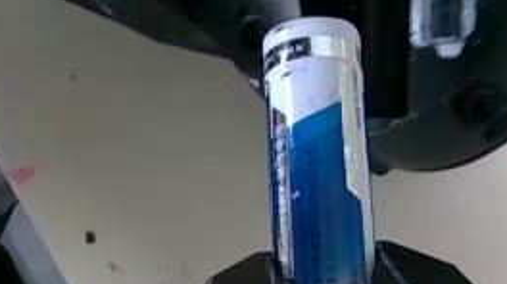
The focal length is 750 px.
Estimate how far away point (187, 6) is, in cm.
14.6
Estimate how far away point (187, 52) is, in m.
0.169
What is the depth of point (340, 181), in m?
0.091
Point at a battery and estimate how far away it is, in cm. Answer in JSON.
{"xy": [319, 212], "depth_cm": 9.0}
